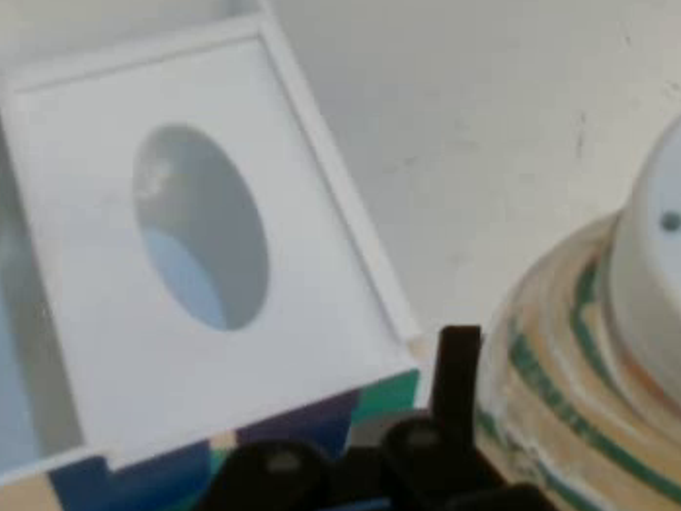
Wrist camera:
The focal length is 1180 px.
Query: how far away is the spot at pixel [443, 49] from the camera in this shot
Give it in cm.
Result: approx. 55.0 cm
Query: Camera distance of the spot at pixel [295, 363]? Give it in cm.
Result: approx. 37.8 cm
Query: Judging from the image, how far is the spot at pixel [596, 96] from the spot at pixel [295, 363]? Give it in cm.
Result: approx. 23.3 cm
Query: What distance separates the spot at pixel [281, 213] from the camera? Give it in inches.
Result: approx. 16.0 in
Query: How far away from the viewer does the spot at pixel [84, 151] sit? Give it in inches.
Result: approx. 16.5 in
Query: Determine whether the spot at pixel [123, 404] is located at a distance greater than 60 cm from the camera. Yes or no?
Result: no
